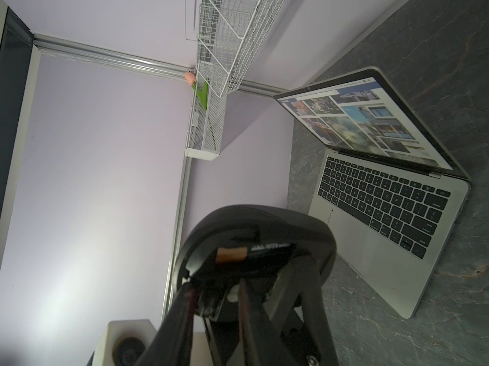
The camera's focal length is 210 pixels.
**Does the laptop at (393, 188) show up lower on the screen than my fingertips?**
No

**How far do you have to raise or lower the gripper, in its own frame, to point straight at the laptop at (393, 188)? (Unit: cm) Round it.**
9 centimeters down

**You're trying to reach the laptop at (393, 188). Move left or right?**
Right

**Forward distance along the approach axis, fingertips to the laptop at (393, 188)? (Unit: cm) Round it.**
26 centimeters

